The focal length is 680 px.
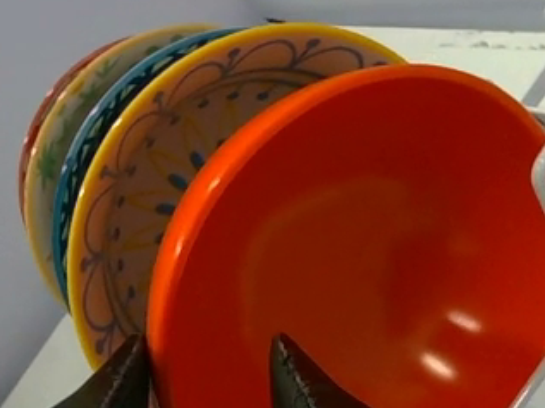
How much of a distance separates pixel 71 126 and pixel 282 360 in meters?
0.12

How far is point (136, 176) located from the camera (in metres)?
0.17

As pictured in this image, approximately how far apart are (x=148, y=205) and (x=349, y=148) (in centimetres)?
5.2

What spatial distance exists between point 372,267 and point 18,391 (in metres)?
0.86

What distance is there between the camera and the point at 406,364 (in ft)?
0.62

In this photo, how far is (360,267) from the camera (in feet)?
0.60

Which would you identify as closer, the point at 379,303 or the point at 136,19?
the point at 379,303

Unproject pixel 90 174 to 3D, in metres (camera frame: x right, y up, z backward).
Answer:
(-0.043, 0.007, -0.156)

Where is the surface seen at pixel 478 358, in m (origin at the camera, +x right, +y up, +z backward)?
(0.056, -0.043, -0.188)

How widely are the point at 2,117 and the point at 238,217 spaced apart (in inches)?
32.80

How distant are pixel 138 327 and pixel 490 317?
3.76 inches

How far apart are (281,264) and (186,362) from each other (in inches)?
1.50

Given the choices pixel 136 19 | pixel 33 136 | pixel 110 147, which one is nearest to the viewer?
pixel 110 147

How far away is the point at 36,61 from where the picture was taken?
0.90 metres

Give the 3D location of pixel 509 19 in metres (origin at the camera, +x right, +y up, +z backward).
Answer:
(0.213, 0.166, -0.640)

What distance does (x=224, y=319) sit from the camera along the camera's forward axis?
15.5 centimetres

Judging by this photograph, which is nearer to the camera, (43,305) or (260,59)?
(260,59)

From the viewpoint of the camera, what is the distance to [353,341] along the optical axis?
185 mm

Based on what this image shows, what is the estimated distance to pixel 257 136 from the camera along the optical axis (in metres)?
0.13

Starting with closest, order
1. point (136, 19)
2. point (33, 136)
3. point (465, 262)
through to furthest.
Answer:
point (465, 262), point (33, 136), point (136, 19)

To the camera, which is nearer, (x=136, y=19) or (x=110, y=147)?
(x=110, y=147)

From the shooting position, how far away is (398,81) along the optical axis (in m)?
0.14

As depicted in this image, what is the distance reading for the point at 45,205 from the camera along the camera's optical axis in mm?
212
